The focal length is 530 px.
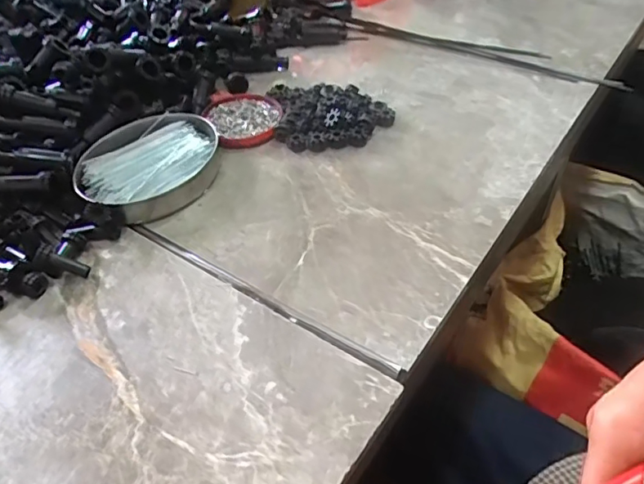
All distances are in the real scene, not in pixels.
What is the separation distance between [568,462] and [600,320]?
0.15m

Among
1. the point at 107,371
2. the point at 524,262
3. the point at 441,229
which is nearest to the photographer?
the point at 107,371

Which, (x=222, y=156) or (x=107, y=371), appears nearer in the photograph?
(x=107, y=371)

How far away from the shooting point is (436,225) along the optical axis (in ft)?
1.40

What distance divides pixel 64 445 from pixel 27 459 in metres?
0.02

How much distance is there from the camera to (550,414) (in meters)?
0.56

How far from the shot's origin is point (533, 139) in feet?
1.61

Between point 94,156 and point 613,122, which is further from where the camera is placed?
point 613,122

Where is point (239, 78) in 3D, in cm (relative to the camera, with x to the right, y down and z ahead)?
(-8.9, -17.6, 57.2)

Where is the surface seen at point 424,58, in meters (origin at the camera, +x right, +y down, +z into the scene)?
(0.121, -0.217, 0.628)

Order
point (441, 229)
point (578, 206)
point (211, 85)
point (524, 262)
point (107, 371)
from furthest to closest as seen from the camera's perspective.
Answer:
point (578, 206)
point (524, 262)
point (211, 85)
point (441, 229)
point (107, 371)

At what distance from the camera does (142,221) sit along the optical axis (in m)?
0.44

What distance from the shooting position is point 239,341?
14.06 inches

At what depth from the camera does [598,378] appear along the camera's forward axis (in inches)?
20.48

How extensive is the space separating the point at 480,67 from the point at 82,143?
42.7 cm

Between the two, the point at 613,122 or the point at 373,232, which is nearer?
the point at 373,232

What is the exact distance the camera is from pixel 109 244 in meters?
0.43

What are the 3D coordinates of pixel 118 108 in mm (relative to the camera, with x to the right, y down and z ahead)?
(-193, -126, 501)

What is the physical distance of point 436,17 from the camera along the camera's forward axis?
27.62 inches

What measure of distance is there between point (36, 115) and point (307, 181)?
0.25 metres

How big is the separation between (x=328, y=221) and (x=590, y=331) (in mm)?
306

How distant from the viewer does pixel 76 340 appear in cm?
36.2

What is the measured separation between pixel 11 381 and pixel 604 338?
0.51 metres
